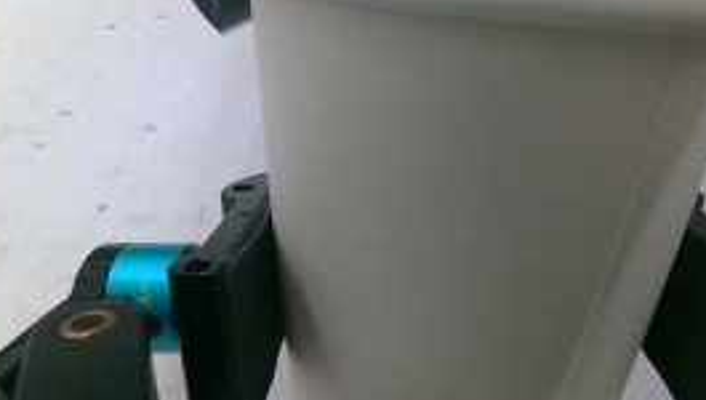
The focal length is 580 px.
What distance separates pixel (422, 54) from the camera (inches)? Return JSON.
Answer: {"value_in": 2.3}
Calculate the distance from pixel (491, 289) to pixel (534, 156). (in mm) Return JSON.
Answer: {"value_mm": 18}
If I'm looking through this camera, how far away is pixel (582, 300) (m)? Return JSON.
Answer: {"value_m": 0.070}
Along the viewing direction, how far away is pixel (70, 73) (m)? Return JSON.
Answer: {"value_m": 0.221}
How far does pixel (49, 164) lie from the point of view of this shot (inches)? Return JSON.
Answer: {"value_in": 7.9}
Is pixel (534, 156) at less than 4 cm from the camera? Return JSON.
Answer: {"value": false}
